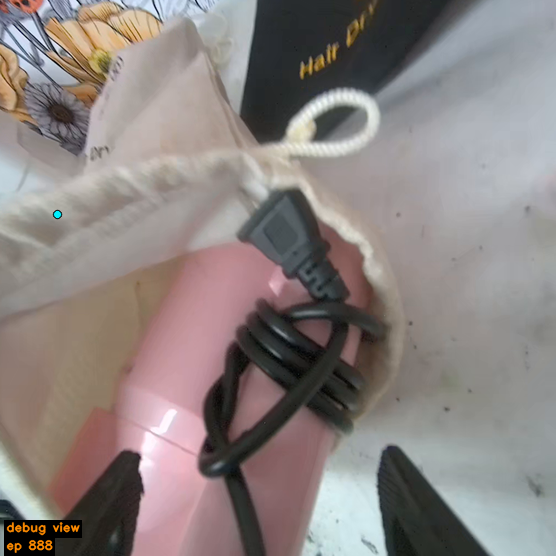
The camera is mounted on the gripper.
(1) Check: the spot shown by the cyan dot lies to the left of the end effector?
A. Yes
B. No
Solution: A
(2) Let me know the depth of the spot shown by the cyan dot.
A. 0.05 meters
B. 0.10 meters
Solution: B
